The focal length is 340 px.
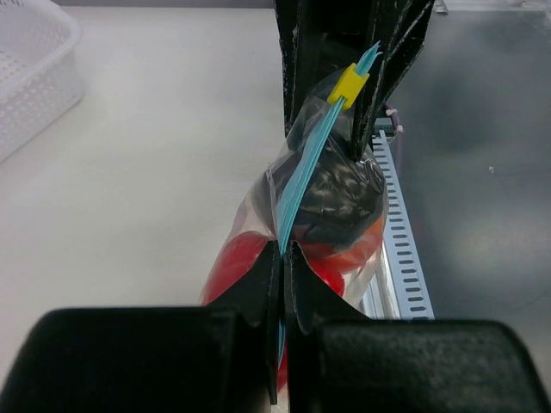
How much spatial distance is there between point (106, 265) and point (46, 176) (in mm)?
149

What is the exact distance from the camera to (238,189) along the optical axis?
43.1 cm

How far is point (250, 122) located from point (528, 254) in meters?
0.402

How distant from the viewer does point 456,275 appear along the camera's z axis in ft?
1.316

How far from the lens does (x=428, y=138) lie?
19.16 inches

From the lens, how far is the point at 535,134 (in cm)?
50.6

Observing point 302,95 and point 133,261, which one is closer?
point 302,95

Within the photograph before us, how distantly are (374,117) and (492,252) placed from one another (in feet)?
1.191

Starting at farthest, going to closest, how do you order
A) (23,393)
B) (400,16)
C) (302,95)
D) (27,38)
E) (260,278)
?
1. (27,38)
2. (302,95)
3. (400,16)
4. (260,278)
5. (23,393)

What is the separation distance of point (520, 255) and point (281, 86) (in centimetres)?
40.0

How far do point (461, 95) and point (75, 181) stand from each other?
1.890 ft

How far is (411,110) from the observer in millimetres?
509

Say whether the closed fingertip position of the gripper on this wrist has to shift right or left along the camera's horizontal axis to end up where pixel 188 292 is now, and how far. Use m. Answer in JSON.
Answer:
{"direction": "left", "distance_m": 0.102}

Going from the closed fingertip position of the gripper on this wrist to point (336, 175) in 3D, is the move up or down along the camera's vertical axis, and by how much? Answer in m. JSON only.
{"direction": "up", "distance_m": 0.033}

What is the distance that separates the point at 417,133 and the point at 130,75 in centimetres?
43.4

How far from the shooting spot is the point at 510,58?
577 millimetres

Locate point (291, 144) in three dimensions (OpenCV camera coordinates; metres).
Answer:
(0.005, -0.028, 0.149)

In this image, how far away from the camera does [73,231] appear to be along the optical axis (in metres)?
0.391

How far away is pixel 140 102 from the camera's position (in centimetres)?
47.9

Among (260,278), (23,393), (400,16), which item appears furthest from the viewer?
(400,16)

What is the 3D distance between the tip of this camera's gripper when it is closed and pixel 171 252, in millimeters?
273

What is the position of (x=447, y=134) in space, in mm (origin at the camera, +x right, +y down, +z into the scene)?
(247, -107, 493)

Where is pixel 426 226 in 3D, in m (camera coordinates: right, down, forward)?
(0.186, 0.025, 0.426)

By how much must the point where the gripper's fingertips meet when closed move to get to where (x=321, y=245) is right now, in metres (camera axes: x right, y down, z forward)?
(0.018, -0.001, 0.008)

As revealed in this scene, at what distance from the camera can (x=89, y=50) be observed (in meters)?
0.516

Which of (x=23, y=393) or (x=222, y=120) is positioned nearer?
(x=23, y=393)
